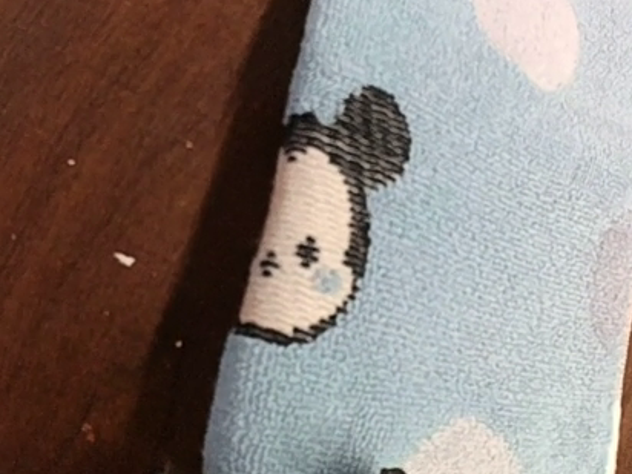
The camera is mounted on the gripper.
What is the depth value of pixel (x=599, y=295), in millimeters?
134 millimeters.
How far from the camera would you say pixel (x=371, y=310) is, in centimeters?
10.5 centimeters.
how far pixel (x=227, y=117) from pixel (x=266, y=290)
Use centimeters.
4.2 centimeters.
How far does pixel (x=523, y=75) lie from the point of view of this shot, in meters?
0.130 meters.
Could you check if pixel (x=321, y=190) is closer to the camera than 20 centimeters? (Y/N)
Y.
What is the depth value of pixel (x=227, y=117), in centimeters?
11.3 centimeters.
